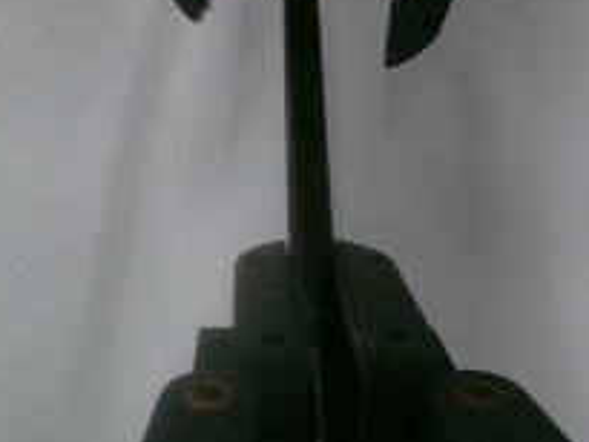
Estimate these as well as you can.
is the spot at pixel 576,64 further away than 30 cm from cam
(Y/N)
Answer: N
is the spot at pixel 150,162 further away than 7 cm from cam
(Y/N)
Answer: Y
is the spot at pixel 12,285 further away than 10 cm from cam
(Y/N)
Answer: Y
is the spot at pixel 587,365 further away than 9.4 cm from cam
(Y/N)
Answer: Y
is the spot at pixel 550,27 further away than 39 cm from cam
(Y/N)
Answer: N
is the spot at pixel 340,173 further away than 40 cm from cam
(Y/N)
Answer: N
